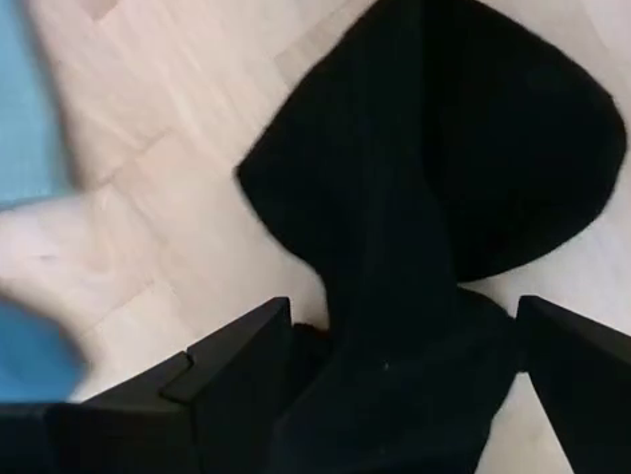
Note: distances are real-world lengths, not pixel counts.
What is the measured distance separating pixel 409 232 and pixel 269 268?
0.200ft

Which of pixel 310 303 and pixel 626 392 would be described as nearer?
pixel 626 392

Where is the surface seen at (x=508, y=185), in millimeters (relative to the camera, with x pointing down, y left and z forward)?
(-18, -68, 147)

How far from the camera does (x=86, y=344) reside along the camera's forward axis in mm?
209

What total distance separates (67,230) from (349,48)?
5.54 inches

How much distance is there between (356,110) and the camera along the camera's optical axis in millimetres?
151

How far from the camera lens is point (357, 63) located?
149 mm

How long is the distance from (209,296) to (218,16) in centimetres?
10.9

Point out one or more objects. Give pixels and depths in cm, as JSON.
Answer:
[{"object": "black cloth", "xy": [445, 197], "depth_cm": 15.3}]

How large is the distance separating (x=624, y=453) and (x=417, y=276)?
0.094 m

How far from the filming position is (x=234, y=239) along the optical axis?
18.0 centimetres

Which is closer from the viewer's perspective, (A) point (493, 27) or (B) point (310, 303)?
(A) point (493, 27)

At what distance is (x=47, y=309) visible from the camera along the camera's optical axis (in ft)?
0.683

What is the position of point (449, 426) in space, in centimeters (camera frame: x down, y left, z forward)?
(7.6, -5.4, 16.7)

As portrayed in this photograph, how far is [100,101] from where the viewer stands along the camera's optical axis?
7.01 inches

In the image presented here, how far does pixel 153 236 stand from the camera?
0.188 m

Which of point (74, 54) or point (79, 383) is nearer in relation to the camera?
point (74, 54)

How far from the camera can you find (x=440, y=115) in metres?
0.148
